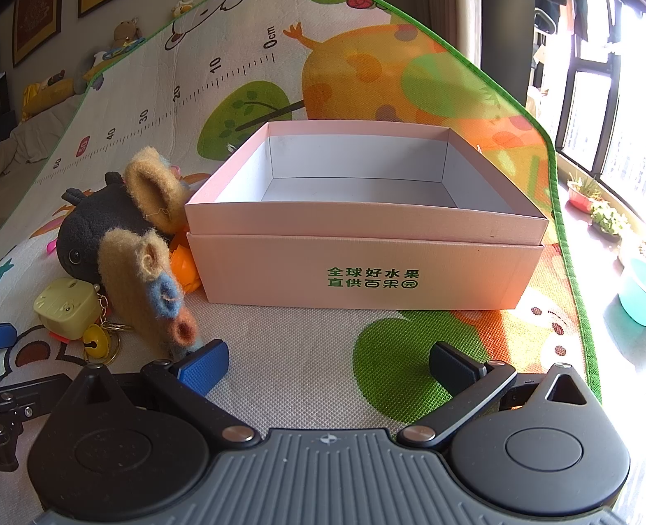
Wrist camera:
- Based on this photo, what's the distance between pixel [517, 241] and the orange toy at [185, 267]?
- Approx. 18.8 cm
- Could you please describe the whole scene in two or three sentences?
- An open, empty-looking pink box with green Chinese lettering sits on a colourful cartoon-patterned mat, with a dark plush toy and other small items to its left. The two jaws of a gripper reach in from the bottom of the view. Potted plants stand in bright light by a window on the right.
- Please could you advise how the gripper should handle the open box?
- Grip one of its side walls gently, so that the cardboard isn't crushed.
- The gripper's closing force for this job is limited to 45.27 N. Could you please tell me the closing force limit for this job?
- The closing force limit is 45.27 N.
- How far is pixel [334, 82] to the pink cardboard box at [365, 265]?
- Approx. 32.5 cm
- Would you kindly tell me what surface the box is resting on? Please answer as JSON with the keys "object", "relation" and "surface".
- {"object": "pink box", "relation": "on", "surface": "cartoon-patterned mat"}
